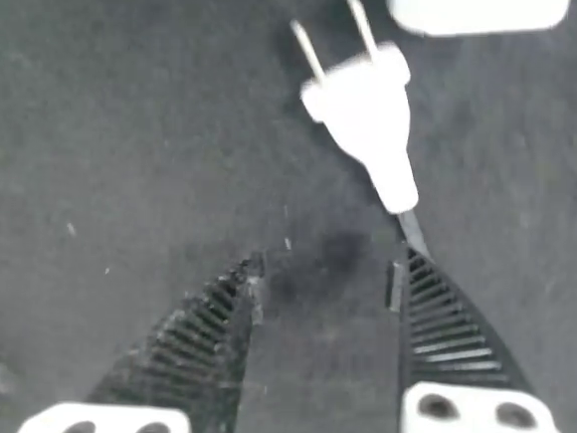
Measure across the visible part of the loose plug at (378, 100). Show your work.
Physical size ≈ 2.1 cm
Edge pixels: (328, 128), (406, 85)
Size in the image = √((406 − 328)² + (128 − 85)²) = 89 px
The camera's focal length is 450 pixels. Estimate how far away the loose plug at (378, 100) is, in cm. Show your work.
Distance from the camera = focal length × physical size ÷ size in the image = 450 × 2.1 ÷ 89 = 10.6 cm
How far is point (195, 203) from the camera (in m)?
0.127
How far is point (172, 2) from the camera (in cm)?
10.3
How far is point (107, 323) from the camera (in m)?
0.144
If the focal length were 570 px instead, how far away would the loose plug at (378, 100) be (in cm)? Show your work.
Distance from the camera = focal length × physical size ÷ size in the image = 570 × 2.1 ÷ 89 = 13.4 cm
